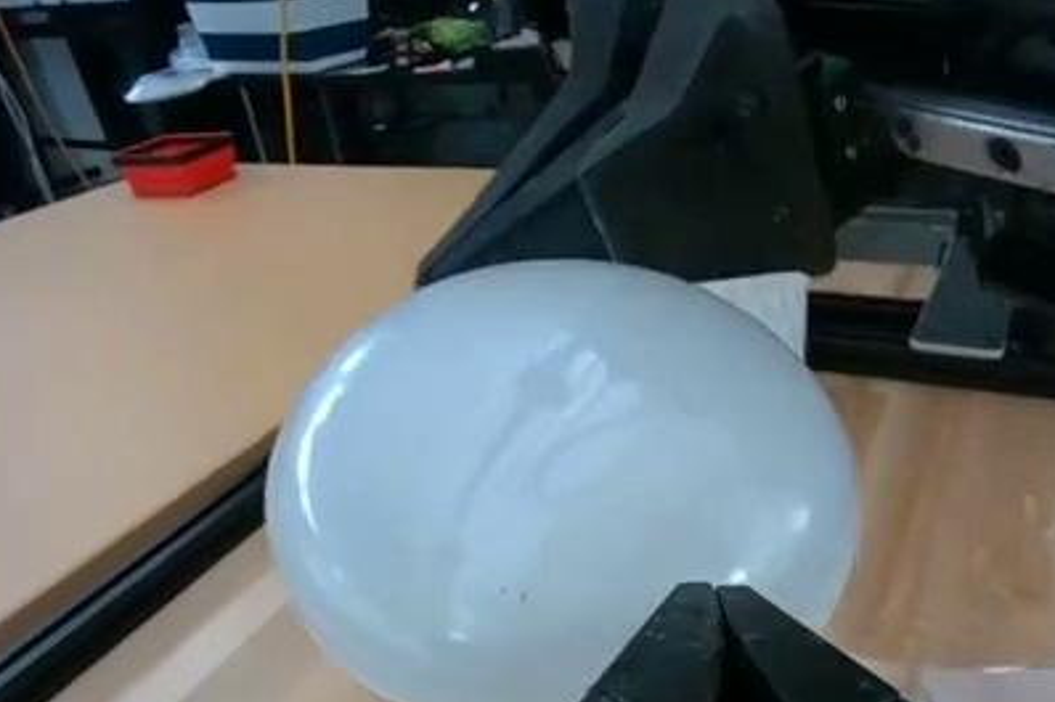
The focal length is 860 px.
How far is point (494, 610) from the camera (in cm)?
13.0
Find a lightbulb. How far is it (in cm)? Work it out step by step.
Pixel: (563, 449)
Opposite edges: (292, 589), (816, 379)
Span in pixels = sqrt((816 - 292)^2 + (589 - 379)^2) = 565 px
Actual span ≈ 9.4 cm
Depth = focal length * actual span / span in pixels = 860 * 9.4 / 565 = 14.3 cm
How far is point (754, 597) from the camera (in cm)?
10.0
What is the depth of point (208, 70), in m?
2.22
